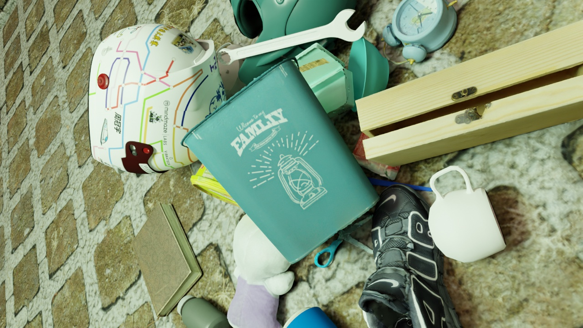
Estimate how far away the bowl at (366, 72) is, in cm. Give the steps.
Edges: (362, 37), (362, 97)
Actual span ≈ 9.6 cm
Apparent span = 97 - 37 = 60 px
Focal length ≈ 420 px
Distance = focal length * actual span / apparent span = 420 * 9.6 / 60 = 67.2 cm
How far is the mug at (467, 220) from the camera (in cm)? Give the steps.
Edges: (441, 169), (476, 261)
Actual span ≈ 12.2 cm
Apparent span = sqrt((476 - 441)^2 + (261 - 169)^2) = 98 px
Distance = focal length * actual span / apparent span = 420 * 12.2 / 98 = 52.3 cm
